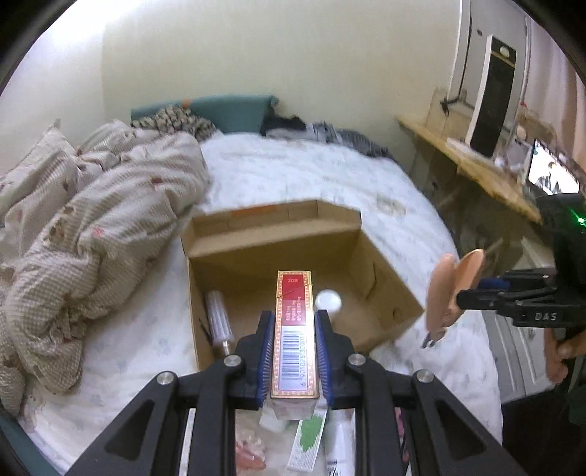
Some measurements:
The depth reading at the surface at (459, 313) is 17.8 centimeters.
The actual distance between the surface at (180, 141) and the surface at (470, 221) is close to 157.3 centimeters.
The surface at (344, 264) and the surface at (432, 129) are 106.8 centimeters apart.
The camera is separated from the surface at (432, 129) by 90.0 centimeters.
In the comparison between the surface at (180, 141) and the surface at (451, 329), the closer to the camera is the surface at (451, 329).
